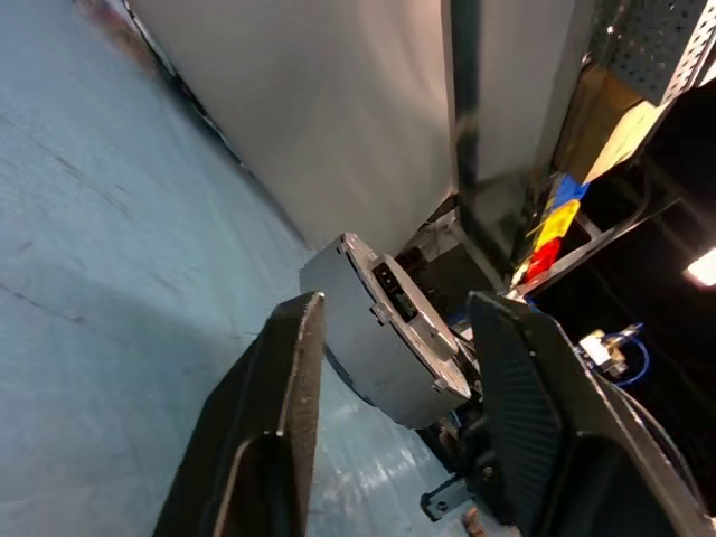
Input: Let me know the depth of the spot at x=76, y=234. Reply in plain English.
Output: The range from the camera to the spot at x=76, y=234 is 22.3 cm.
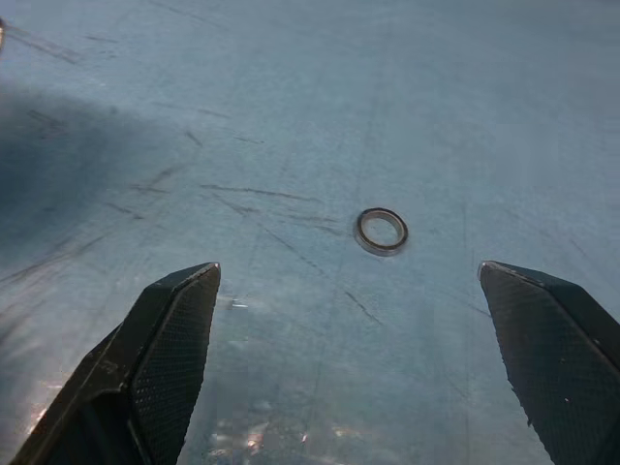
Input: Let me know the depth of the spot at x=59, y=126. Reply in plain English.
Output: The range from the camera to the spot at x=59, y=126 is 16.2 cm.
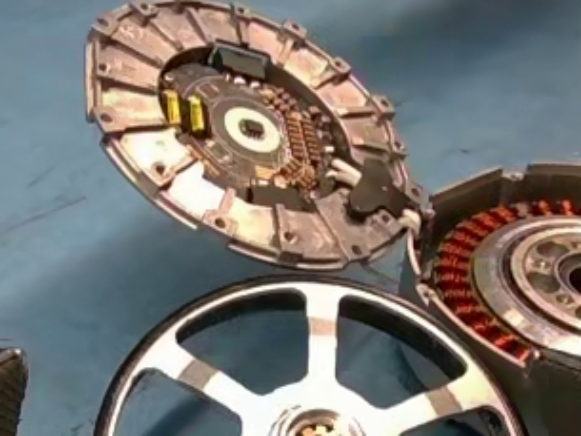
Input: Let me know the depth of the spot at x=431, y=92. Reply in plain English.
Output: The range from the camera to the spot at x=431, y=92 is 34.2 cm.
